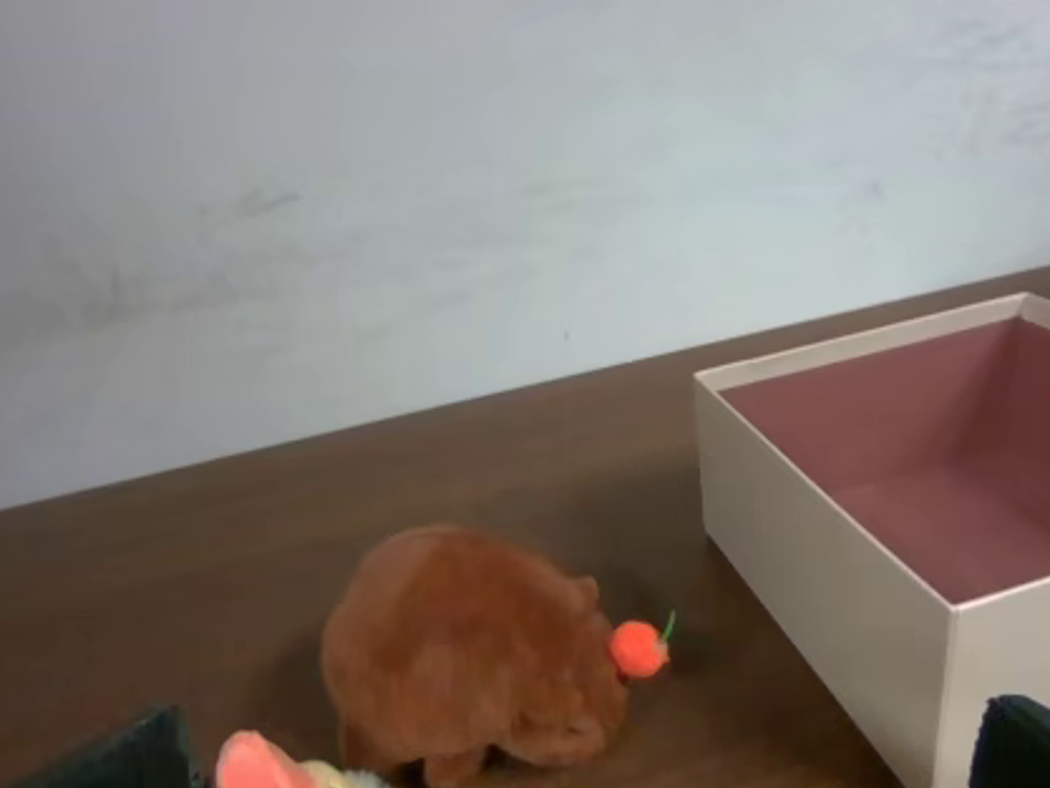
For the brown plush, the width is 10 centimetres.
